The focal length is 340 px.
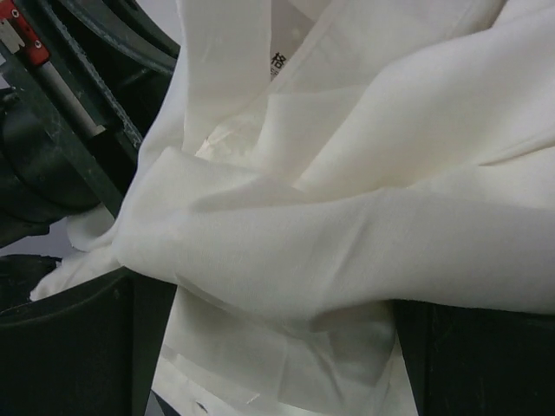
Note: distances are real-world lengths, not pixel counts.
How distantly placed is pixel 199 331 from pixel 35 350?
72mm

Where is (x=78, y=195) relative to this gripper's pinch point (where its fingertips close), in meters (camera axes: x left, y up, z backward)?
(0.097, 0.024, -0.012)

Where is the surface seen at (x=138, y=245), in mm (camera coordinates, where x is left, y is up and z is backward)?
(41, -9, -97)

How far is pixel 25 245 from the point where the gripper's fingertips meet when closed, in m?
0.445

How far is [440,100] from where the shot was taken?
93 millimetres

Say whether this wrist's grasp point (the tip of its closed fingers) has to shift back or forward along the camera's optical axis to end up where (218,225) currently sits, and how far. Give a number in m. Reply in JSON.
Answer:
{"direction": "back", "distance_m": 0.060}

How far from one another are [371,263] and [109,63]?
4.85 inches

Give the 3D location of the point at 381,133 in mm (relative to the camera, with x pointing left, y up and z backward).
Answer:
(-28, 23, -98)

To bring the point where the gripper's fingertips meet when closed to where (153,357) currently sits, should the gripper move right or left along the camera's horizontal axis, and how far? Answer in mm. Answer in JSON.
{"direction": "left", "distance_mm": 45}

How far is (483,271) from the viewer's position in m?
0.073

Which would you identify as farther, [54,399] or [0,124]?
[0,124]

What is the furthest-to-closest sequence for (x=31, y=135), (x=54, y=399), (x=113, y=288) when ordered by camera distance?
1. (x=31, y=135)
2. (x=113, y=288)
3. (x=54, y=399)

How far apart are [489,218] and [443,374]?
0.048m

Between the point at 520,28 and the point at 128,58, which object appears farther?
the point at 128,58

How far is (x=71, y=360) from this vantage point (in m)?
0.074

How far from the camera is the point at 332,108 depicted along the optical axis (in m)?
0.112

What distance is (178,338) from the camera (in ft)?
0.446

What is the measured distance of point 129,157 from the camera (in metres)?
0.134

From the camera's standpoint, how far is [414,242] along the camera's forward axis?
0.078 metres

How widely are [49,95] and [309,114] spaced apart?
0.095 m

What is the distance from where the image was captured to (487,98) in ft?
0.297

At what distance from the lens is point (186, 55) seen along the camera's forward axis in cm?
11.4

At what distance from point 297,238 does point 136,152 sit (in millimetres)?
84

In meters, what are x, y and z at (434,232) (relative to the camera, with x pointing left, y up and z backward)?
(-0.034, -0.005, -0.076)

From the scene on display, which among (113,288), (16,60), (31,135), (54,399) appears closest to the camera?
(54,399)

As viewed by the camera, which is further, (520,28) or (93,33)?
(93,33)

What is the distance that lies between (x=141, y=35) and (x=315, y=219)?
120mm
